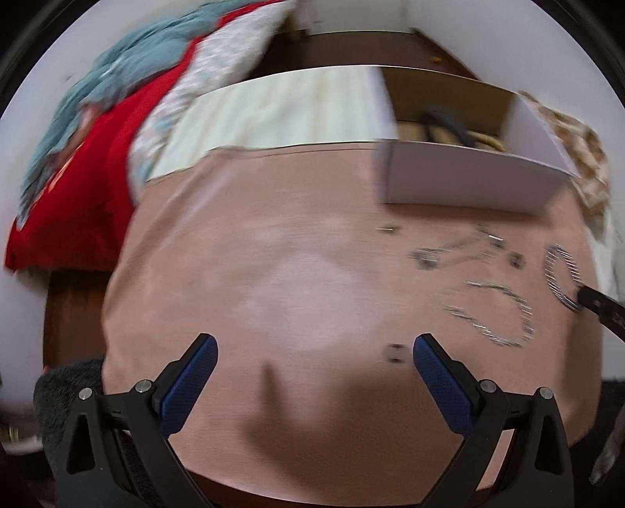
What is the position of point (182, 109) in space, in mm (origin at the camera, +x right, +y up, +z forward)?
(-223, 264, 296)

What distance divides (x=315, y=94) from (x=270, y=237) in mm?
211

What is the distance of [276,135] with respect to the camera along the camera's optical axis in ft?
0.767

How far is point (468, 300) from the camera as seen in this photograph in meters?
0.151

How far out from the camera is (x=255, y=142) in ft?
0.760

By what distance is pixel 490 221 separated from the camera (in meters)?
0.167

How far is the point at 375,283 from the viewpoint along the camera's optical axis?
167 mm

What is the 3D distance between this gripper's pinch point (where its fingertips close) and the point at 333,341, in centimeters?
3.5

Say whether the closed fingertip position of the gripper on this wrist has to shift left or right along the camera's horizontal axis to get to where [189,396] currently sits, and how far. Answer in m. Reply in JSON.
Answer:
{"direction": "left", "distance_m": 0.048}

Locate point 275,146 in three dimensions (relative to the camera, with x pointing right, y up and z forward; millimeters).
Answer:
(-41, 125, 229)

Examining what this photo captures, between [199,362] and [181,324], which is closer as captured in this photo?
[199,362]

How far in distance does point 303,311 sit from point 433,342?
9.6 cm

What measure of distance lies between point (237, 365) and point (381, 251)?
13.7 cm

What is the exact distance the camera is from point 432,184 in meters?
0.155

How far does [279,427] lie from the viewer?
14.1 cm

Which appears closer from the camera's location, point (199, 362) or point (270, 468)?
point (199, 362)

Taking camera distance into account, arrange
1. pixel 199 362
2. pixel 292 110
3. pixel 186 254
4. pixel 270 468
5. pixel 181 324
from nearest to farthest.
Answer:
pixel 199 362
pixel 270 468
pixel 181 324
pixel 186 254
pixel 292 110

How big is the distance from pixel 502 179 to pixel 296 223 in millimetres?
172

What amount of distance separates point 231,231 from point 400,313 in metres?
0.152

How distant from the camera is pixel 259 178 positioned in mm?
216

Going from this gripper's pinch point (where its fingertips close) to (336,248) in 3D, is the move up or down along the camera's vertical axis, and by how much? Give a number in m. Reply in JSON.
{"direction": "up", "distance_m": 0.047}

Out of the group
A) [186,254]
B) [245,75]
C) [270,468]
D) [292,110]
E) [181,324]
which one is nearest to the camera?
[270,468]

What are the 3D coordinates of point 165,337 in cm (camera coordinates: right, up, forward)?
(-13.2, -6.3, 17.5)

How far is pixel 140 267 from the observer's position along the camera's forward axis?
202mm

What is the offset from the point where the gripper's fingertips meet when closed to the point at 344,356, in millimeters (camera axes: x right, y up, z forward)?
(20, -27, 23)

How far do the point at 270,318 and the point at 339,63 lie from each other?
5.152 ft

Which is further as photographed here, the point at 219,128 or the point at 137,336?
the point at 219,128
